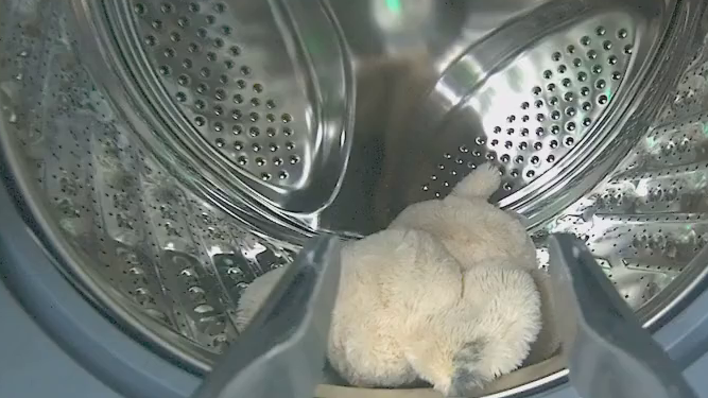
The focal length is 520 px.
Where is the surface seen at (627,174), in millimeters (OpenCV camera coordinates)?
(261, -24, 464)

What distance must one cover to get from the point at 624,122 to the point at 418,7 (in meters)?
0.237

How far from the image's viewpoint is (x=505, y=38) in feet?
1.572

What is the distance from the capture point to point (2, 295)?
0.658ft

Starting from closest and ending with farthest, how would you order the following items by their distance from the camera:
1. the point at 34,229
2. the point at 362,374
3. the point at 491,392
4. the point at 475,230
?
the point at 34,229 → the point at 491,392 → the point at 362,374 → the point at 475,230

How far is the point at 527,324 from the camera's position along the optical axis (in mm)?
314

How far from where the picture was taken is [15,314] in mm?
203

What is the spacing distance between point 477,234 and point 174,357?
238 millimetres

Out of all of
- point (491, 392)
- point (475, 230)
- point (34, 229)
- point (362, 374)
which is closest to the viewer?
point (34, 229)

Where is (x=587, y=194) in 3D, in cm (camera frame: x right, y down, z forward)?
(23.6, -0.5, 50.0)

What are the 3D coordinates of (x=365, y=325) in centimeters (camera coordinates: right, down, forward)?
(0.7, 8.4, 34.5)

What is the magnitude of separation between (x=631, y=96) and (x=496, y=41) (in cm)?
15.0

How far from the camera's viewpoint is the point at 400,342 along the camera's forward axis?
1.082 feet

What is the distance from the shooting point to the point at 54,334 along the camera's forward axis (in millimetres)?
217

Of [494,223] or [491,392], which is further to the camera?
[494,223]

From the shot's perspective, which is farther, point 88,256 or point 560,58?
point 560,58

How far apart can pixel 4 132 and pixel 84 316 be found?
0.078 m

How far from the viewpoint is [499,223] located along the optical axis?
16.59 inches

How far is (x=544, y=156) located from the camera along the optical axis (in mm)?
518

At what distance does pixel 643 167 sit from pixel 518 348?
0.243 metres

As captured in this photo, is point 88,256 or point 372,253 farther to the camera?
point 372,253

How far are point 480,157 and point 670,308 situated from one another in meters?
0.320

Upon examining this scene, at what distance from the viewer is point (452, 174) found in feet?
1.751
